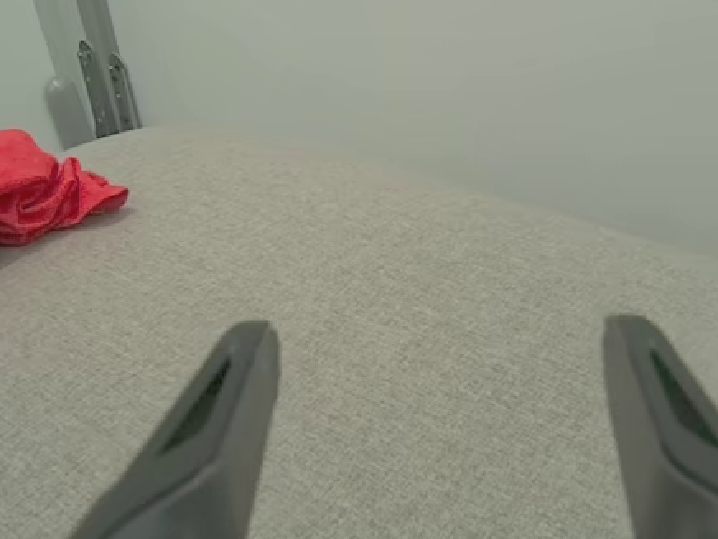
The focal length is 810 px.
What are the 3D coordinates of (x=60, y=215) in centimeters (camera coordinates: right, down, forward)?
(-16.3, -3.0, 45.6)

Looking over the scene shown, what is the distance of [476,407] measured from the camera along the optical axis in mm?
308

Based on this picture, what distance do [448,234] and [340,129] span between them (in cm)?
52.8

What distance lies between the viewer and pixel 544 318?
0.356 m

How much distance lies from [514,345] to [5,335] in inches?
9.08

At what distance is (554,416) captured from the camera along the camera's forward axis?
0.301 metres

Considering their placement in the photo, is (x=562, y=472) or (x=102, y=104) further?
(x=102, y=104)

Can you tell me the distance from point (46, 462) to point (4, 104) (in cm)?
82.0

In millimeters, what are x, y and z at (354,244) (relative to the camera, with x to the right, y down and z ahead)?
(-1, -13, 425)

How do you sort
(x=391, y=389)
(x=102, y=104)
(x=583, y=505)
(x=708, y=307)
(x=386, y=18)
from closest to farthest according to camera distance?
1. (x=583, y=505)
2. (x=391, y=389)
3. (x=708, y=307)
4. (x=386, y=18)
5. (x=102, y=104)

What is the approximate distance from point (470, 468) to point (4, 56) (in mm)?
912

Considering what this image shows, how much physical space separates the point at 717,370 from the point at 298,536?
0.178m

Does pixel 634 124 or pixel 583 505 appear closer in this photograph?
pixel 583 505

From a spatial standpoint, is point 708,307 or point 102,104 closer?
point 708,307

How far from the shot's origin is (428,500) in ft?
0.897

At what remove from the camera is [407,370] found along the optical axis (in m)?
0.330

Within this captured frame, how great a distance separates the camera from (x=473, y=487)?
10.88 inches

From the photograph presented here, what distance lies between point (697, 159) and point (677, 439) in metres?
0.646

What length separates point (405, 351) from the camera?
34.2 centimetres

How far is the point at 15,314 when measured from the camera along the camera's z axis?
0.394 m

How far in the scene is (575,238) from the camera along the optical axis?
1.394 feet

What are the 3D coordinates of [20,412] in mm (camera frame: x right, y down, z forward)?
(-136, 58, 335)

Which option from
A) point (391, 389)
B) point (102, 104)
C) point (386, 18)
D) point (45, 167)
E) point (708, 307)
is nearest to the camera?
point (391, 389)
